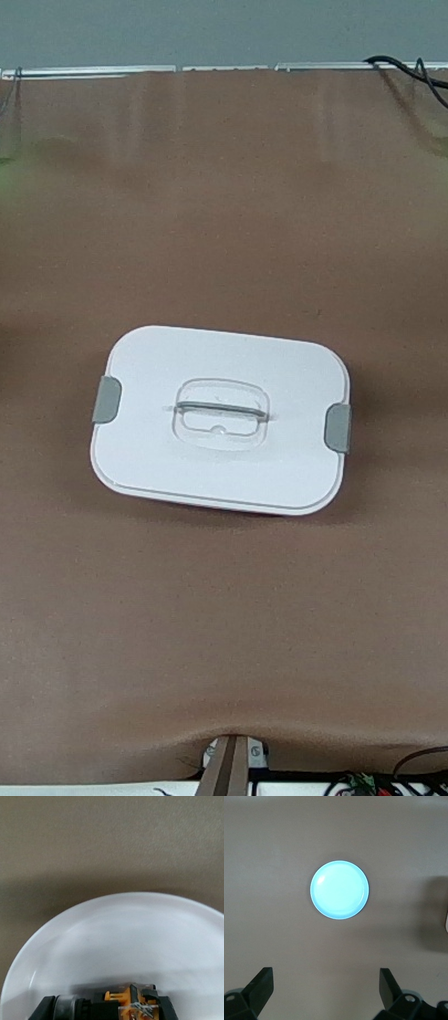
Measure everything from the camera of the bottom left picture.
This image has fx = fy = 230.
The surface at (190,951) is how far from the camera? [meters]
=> 0.145 m
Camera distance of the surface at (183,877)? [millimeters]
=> 144 mm
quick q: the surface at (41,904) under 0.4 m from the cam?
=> yes
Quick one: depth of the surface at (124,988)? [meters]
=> 0.152 m
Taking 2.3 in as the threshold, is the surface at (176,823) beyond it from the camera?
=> yes
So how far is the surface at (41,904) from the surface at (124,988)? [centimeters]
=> 7.8 cm
